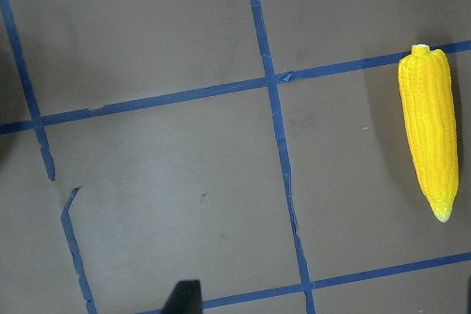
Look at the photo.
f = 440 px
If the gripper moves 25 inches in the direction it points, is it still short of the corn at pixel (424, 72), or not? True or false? false
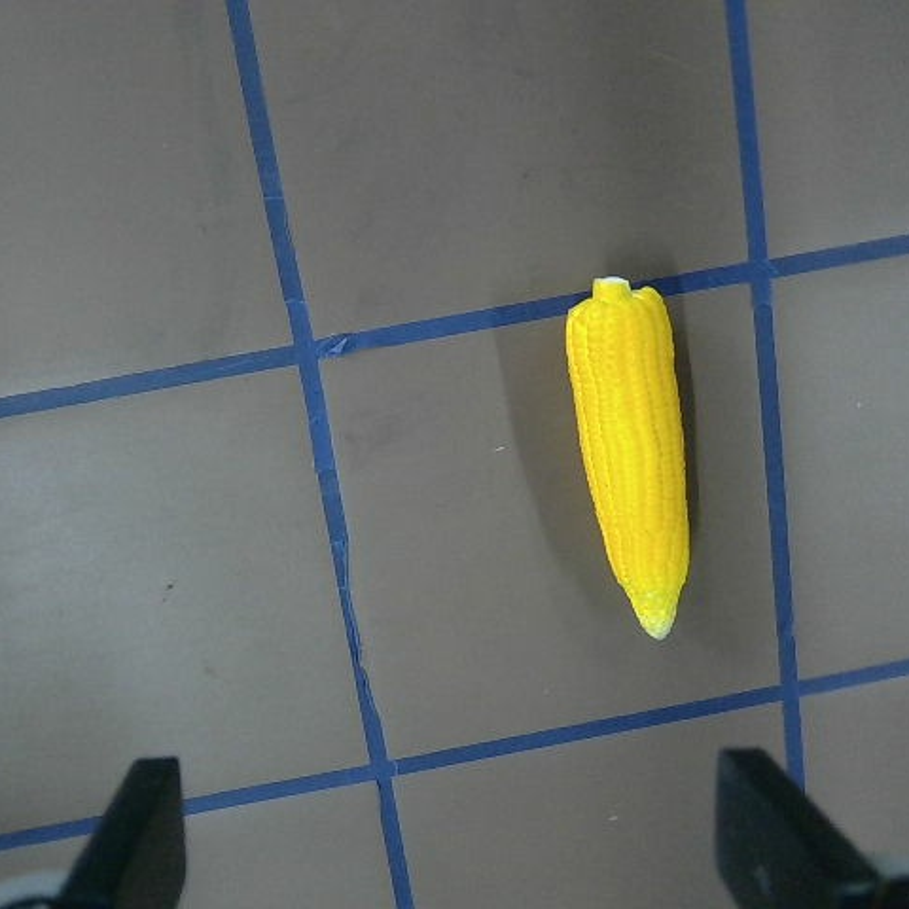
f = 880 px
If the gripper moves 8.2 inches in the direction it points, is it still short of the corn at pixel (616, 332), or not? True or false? true
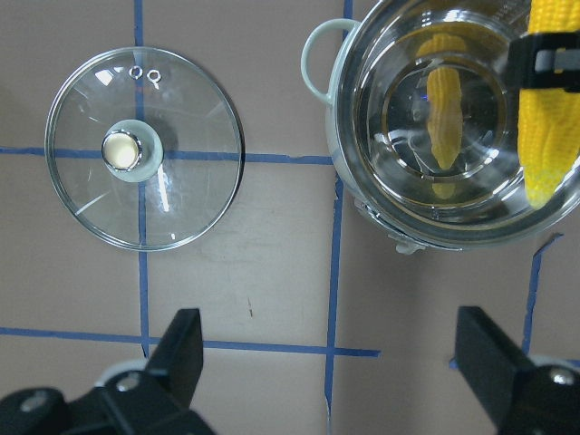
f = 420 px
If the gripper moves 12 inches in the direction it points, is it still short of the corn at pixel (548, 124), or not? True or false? false
